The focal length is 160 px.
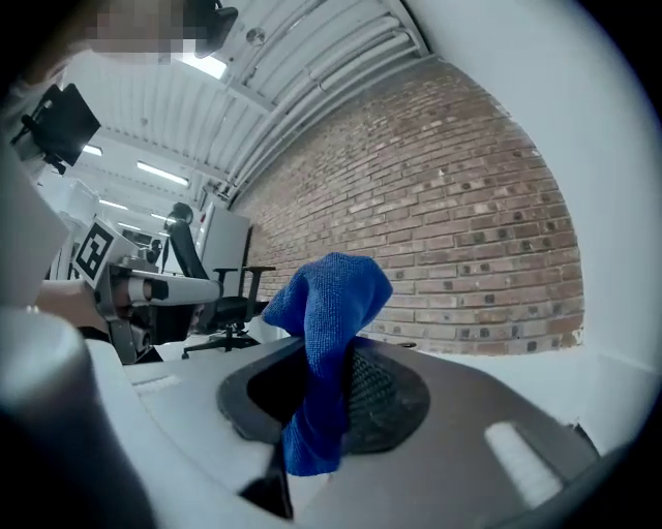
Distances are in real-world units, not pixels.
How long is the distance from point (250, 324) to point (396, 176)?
5.411 ft

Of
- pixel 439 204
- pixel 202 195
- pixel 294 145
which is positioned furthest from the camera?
pixel 202 195

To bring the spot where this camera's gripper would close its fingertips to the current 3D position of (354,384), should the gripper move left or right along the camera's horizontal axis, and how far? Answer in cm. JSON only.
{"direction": "right", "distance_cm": 2.3}

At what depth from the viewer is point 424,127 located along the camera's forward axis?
62.9 cm

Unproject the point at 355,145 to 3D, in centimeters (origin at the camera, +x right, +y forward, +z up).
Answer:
(19.0, 95.6, 81.6)

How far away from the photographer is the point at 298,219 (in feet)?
4.023

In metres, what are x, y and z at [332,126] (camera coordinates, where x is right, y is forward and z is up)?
(0.038, 1.192, 1.240)

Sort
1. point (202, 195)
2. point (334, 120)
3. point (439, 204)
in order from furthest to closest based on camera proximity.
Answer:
point (202, 195)
point (334, 120)
point (439, 204)

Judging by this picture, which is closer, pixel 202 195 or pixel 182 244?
pixel 182 244

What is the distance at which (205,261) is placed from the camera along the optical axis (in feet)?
4.671

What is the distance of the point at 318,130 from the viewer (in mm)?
1343

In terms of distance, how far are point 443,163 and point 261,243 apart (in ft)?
5.464

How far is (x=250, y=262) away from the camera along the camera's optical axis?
1727 mm

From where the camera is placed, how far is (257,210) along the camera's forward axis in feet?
6.359

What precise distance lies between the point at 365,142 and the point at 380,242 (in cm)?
73.1

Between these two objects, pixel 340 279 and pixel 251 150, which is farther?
pixel 251 150

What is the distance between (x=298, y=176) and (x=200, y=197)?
3.515 meters

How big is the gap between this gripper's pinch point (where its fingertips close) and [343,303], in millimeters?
34

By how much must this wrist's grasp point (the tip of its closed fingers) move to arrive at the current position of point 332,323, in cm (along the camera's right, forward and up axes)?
(0.9, -1.8, 1.5)

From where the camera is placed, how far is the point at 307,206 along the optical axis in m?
1.177

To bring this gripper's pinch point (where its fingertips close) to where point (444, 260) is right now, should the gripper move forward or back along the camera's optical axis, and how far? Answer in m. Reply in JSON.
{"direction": "forward", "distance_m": 0.421}

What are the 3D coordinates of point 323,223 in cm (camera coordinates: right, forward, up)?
(-3.5, 101.9, 24.3)

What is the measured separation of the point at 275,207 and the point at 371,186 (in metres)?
1.096

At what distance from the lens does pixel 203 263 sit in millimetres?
1403

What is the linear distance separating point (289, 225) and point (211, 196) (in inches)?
114.78

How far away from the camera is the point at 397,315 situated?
611mm

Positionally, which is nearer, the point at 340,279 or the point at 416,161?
the point at 340,279
